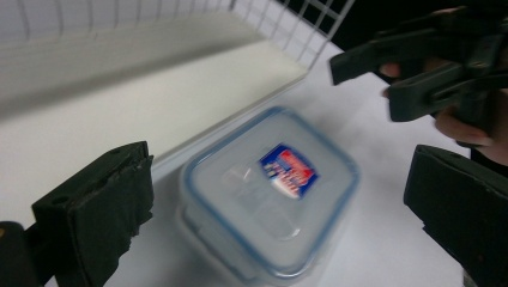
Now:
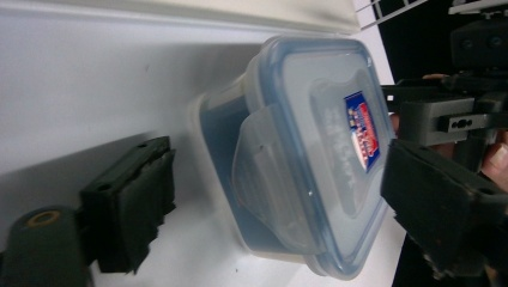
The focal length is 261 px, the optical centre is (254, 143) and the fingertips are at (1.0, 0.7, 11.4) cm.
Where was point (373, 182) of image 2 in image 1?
[313, 202]
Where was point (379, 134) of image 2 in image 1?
[314, 162]
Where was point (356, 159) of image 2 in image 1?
[282, 196]
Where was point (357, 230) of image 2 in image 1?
[303, 241]
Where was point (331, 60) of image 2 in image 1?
[239, 144]
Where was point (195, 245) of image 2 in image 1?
out of view
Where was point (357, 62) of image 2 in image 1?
[274, 122]
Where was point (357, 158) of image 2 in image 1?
[283, 195]
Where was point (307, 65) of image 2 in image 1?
[214, 163]
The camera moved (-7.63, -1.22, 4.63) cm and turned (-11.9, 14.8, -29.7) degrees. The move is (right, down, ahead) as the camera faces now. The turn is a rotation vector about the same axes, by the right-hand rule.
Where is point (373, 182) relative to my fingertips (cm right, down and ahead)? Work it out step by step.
Match in image 1: (313, 202)
Lens distortion: small
Without the rotation = (313, 202) rotated by (11.9, -14.8, 29.7) degrees = (225, 152)
Disparity in x = 225 - 373 = -148 px
Pixels from centre = 225 - 254 = -29 px
Depth = (focal length * move right - pixels from centre * move ahead) / disparity = (261 * (-7.63) - (-29) * 4.63) / (-148) = (-1991.43 - (-134.27)) / (-148) = -1857.16 / (-148) = 12.5 cm
Right of the camera = (x - centre x) * depth / focal length = (373 - 254) * 12.5 / 261 = 5.7 cm
Down from the camera = (y - centre y) * depth / focal length = (182 - 143) * 12.5 / 261 = 1.9 cm
Offset = (right, down, depth) - fingertips = (5.7, 1.9, 12.5) - (1.0, 0.7, 11.4) = (4.7, 1.2, 1.1) cm
Between the fingers? maybe
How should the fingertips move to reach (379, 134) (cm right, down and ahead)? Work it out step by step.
Match in image 1: (314, 162)
Lens distortion: small
Without the rotation = (314, 162) rotated by (11.9, -14.8, 29.7) degrees = (245, 120)
Disparity in x = 245 - 379 = -134 px
Pixels from centre = 245 - 254 = -9 px
Depth = (focal length * move right - pixels from centre * move ahead) / disparity = (261 * (-7.63) - (-9) * 4.63) / (-134) = (-1991.43 - (-41.67)) / (-134) = -1949.76 / (-134) = 14.6 cm
Right of the camera = (x - centre x) * depth / focal length = (379 - 254) * 14.6 / 261 = 7.0 cm
Down from the camera = (y - centre y) * depth / focal length = (134 - 143) * 14.6 / 261 = -0.5 cm
Offset = (right, down, depth) - fingertips = (7.0, -0.5, 14.6) - (1.0, 0.7, 11.4) = (6.0, -1.2, 3.2) cm
Between the fingers? no
